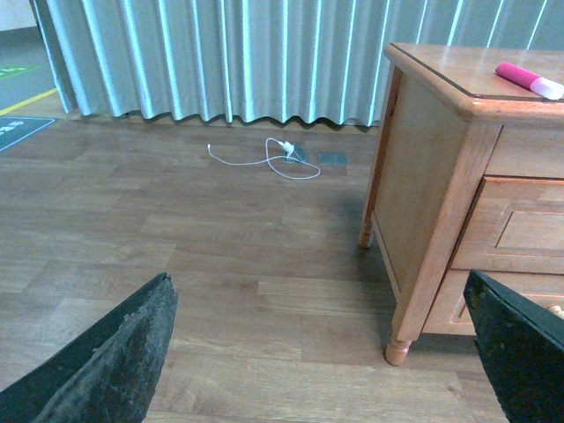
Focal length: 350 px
I'm aiming for the marker at (x=527, y=80): left or right from here? Use a full sentence.

Relative to my fingers, the marker at (x=527, y=80) is on my right.

Advance the TCP 15 centimeters along its approach direction: would it remain short of the marker at (x=527, y=80)? Return a boolean.

true

up or down, tool frame, gripper line to the marker at (x=527, y=80), how far
Use a full sentence.

The vertical component of the marker at (x=527, y=80)'s offset from the gripper axis, in the wrist image, is 0.2 centimeters up.

